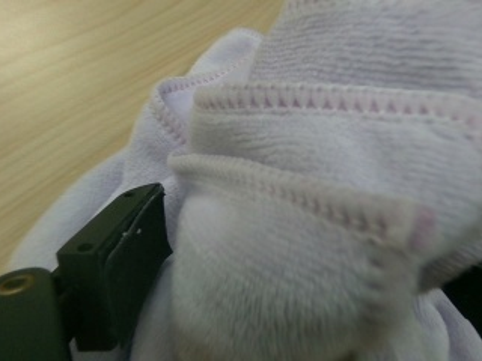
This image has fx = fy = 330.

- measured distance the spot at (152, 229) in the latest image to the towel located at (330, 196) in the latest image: 5 centimetres
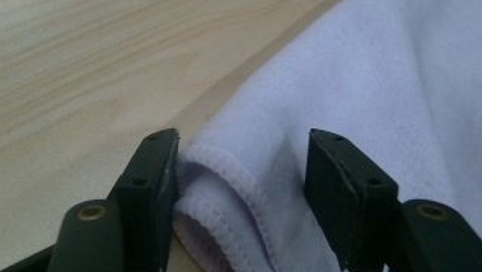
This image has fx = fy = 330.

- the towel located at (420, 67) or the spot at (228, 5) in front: the spot at (228, 5)
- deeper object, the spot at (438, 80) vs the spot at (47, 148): the spot at (438, 80)
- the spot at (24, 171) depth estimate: 9 centimetres
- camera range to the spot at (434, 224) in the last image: 7 centimetres
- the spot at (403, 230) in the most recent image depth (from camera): 7 centimetres
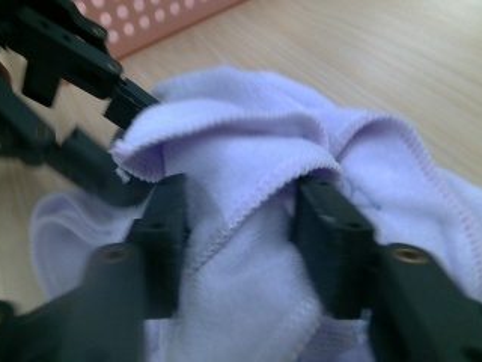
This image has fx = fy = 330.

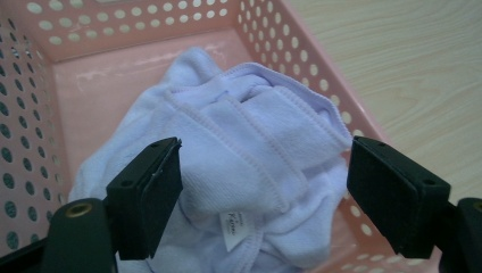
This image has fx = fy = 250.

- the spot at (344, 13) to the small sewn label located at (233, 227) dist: 34 centimetres
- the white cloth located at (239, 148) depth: 14 centimetres
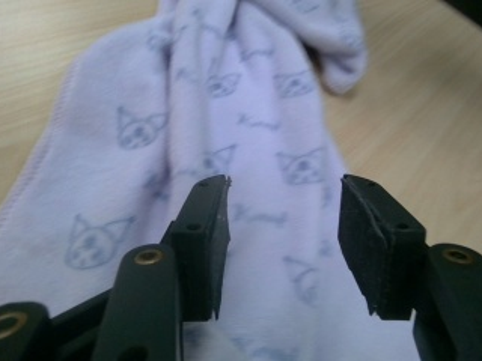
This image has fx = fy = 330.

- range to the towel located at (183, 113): 17 centimetres
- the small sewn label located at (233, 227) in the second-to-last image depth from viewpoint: 15 centimetres
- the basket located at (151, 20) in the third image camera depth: 28 centimetres
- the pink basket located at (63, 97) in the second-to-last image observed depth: 22 centimetres
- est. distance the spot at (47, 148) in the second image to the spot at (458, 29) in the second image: 25 centimetres
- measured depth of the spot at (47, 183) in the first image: 16 centimetres
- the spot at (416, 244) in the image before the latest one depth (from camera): 7 centimetres
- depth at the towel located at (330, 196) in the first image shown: 6 centimetres
